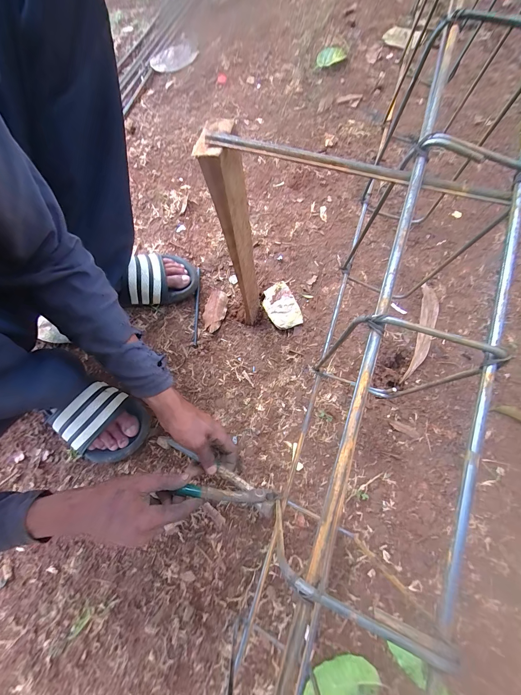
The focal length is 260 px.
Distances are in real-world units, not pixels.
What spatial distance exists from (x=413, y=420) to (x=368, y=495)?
0.534 feet

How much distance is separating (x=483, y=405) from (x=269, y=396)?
0.360 meters

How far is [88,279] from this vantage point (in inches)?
12.71

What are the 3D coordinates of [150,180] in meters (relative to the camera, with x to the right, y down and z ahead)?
(-0.288, -0.438, 0.691)

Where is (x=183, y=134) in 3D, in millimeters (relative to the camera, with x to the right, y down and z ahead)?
(-219, -603, 745)

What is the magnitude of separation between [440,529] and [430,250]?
1.887 ft

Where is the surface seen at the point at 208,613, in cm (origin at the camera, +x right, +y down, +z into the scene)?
(-7.9, 40.9, 40.5)

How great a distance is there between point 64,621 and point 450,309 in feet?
2.884

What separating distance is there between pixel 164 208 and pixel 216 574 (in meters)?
0.767

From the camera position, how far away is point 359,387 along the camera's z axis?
19.2cm

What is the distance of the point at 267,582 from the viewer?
42.2cm

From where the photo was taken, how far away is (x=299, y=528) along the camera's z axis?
44.0 cm

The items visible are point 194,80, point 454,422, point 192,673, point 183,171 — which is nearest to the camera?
point 192,673

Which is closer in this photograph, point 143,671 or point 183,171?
point 143,671

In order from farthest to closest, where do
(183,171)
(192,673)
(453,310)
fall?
(183,171)
(453,310)
(192,673)

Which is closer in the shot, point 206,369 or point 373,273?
point 206,369

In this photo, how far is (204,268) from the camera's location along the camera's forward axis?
60.6 centimetres

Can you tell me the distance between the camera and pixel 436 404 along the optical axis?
0.508 m

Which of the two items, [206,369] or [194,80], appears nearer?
[206,369]

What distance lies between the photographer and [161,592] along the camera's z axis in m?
0.415

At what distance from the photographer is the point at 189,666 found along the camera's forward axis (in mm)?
385

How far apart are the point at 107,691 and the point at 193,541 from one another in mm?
210

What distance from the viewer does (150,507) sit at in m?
0.323
